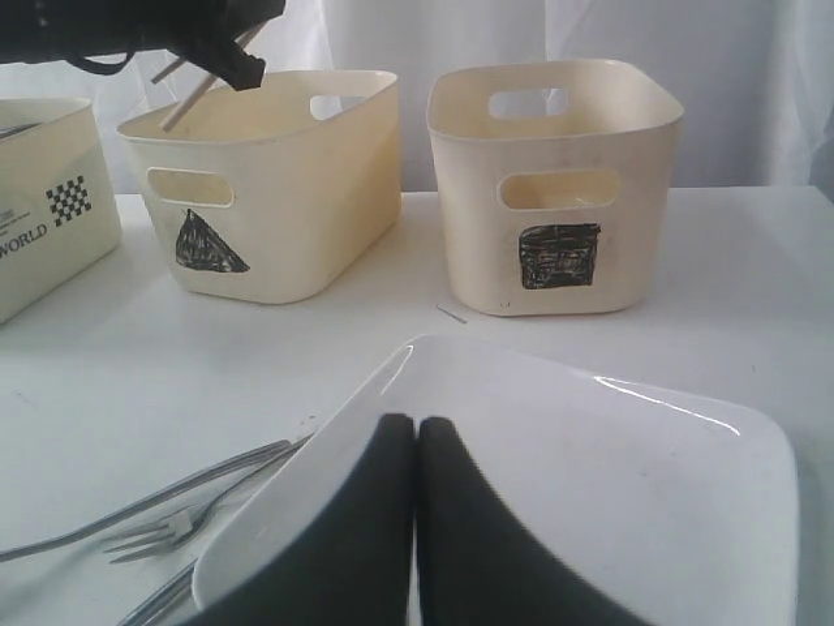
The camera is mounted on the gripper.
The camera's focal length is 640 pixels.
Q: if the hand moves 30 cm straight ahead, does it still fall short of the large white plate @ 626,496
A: No
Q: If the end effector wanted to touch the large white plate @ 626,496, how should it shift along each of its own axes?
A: It's 11.3 cm right, 14.9 cm down and 17.6 cm forward in the gripper's frame.
